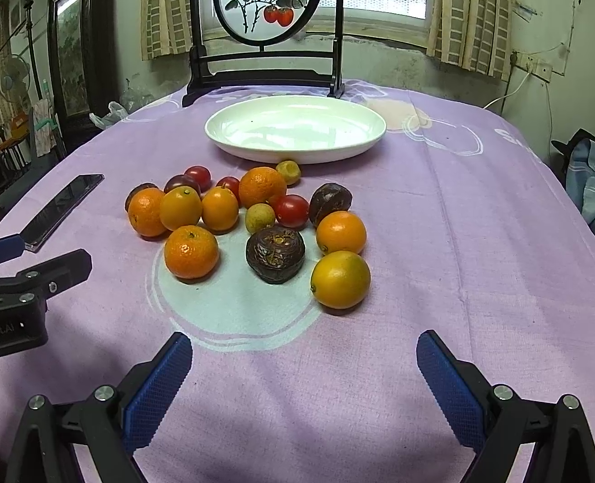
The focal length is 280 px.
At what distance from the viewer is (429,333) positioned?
0.098 m

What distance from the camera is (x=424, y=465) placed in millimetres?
105

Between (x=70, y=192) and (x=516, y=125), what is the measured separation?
1.501m

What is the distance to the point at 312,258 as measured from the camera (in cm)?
22.4

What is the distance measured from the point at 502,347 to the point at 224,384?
0.193 m

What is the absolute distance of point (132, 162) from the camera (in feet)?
1.194

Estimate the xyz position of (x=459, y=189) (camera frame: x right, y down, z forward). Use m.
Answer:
(0.194, -0.064, 0.294)

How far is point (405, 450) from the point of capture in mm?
114

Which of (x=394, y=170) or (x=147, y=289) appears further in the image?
(x=394, y=170)

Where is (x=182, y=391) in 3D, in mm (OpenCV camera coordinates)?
(-71, 90, 142)

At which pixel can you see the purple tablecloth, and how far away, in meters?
(463, 241), 0.233 meters

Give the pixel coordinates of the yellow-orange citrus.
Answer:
(340, 279)

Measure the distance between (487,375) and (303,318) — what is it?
0.445 ft

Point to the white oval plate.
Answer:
(295, 127)

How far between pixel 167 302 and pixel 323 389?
12.8cm

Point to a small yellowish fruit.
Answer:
(289,171)

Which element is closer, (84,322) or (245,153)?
(84,322)

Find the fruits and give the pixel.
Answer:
(249, 227)

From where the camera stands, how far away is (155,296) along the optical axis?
0.639ft

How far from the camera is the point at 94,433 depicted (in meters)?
0.043

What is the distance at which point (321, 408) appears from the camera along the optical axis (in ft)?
0.450

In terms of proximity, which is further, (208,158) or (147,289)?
(208,158)
